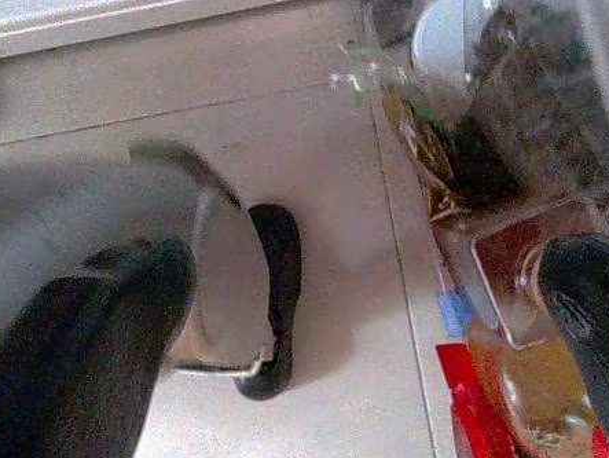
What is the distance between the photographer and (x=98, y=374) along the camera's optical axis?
0.234 ft

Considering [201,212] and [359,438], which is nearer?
[201,212]

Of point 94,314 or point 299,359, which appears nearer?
point 94,314

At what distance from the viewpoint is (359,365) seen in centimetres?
63.3

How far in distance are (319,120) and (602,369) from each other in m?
0.556

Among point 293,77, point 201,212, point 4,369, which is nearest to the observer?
point 4,369

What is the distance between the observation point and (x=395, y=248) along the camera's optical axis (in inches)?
24.59

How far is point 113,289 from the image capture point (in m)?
0.078

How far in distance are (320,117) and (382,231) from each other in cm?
14.6

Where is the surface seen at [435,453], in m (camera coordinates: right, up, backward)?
(0.146, -0.249, -0.629)

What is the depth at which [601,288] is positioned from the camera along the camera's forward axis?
80 millimetres

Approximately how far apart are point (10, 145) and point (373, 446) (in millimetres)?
536

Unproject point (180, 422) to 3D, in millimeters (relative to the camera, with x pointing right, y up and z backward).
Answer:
(-138, -217, -651)

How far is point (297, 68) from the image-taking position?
1.988ft

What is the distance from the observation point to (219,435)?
648 millimetres

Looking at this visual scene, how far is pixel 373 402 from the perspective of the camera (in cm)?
63.3

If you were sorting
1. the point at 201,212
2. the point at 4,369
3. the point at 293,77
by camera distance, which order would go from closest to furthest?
the point at 4,369 < the point at 201,212 < the point at 293,77

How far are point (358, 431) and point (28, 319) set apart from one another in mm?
609

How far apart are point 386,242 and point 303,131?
15.7cm

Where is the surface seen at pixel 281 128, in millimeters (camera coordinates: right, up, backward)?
(-26, 114, -625)

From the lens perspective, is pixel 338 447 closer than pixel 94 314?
No

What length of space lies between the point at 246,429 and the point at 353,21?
469mm

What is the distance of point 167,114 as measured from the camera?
62.8 cm
